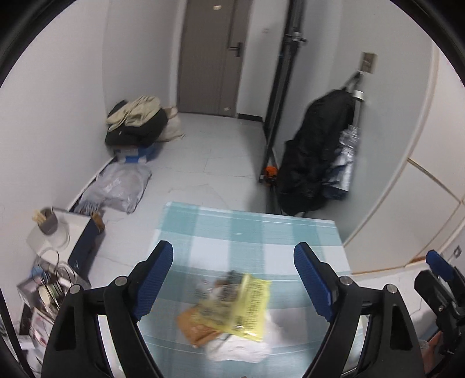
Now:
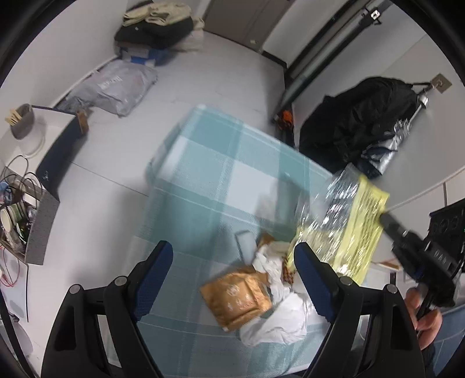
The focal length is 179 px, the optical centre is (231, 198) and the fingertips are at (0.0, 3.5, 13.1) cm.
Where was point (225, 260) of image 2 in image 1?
[191, 301]
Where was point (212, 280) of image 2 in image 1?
[183, 314]
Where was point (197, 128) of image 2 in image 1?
[166, 221]
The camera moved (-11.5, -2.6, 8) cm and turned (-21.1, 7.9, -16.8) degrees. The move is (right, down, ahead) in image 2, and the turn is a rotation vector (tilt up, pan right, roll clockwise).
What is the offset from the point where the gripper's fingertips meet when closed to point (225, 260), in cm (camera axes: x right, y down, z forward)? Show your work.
Same point in image 1: (191, 301)
Lens distortion: too large to triangulate
Depth by eye ~ 17.0 cm
Right of the camera ~ -0.7 cm
Down from the camera ~ 6.1 cm
From the fingertips = (right, down, depth) - fingertips = (-0.7, 6.1, 17.0) - (0.0, 3.5, 13.1) = (-0.7, 2.6, 3.9) cm
Between the fingers? no
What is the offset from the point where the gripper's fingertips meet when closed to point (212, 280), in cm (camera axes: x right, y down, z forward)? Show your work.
Same point in image 1: (183, 314)
Lens distortion: too large to triangulate
Depth by eye ~ 15.7 cm
Right of the camera ~ -1.9 cm
Down from the camera ~ 7.8 cm
From the fingertips = (right, down, depth) - fingertips = (-1.9, 7.8, 15.7) - (0.0, 3.5, 13.1) = (-1.9, 4.3, 2.6) cm
Between the fingers? no
